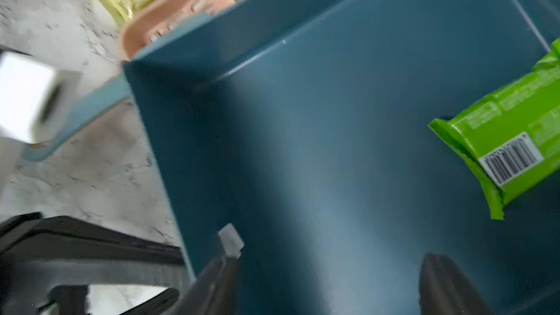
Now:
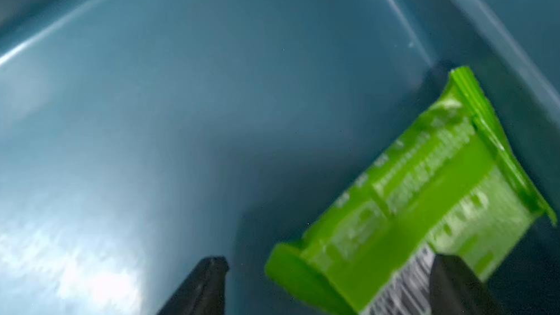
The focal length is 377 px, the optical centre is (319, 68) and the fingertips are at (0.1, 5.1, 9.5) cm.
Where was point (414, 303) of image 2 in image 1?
[515, 165]
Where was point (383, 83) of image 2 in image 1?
[509, 49]
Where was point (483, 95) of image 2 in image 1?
out of view
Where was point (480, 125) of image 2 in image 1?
out of view
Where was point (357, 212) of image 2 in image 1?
[482, 106]
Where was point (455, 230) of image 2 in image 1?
[546, 128]
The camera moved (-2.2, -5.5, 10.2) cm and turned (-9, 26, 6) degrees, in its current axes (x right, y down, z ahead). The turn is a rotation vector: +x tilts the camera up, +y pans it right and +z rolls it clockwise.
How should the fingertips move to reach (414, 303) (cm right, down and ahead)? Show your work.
In image 1: (515, 165)
Lens distortion: small
Corrected for the turn = (515, 165) rotated by (9, -26, -6) degrees = (331, 86)
Disparity in y = 86 - 303 = -217 px
Pixels from centre = 86 - 68 = 18 px
Depth = (focal length * move down - pixels from centre * move ahead) / disparity = (377 * (-5.5) - 18 * 10.2) / (-217) = (-2073.5 - 183.6) / (-217) = -2257.1 / (-217) = 10.4 cm
Right of the camera ≈ 2.6 cm
Down from the camera ≈ 6.1 cm
From the fingertips = (right, down, depth) - fingertips = (2.6, 6.1, 10.4) - (0.1, 5.1, 9.5) = (2.5, 1.0, 0.9) cm
Would the fingertips close on that exact spot? maybe
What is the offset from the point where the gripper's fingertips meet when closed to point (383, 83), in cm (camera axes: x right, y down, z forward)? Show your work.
In image 1: (509, 49)
Lens distortion: small
Corrected for the turn = (509, 49) rotated by (9, -26, -6) degrees = (320, -17)
Disparity in y = -17 - 83 = -100 px
Pixels from centre = -17 - 68 = -85 px
Depth = (focal length * move down - pixels from centre * move ahead) / disparity = (377 * (-5.5) - (-85) * 10.2) / (-100) = (-2073.5 - (-867)) / (-100) = -1206.5 / (-100) = 12.1 cm
Right of the camera = (x - centre x) * depth / focal length = (383 - 319) * 12.1 / 377 = 2.1 cm
Down from the camera = (y - centre y) * depth / focal length = (83 - 68) * 12.1 / 377 = 0.5 cm
From the fingertips = (right, down, depth) - fingertips = (2.1, 0.5, 12.1) - (0.1, 5.1, 9.5) = (2.0, -4.6, 2.6) cm
Would the fingertips close on that exact spot? no
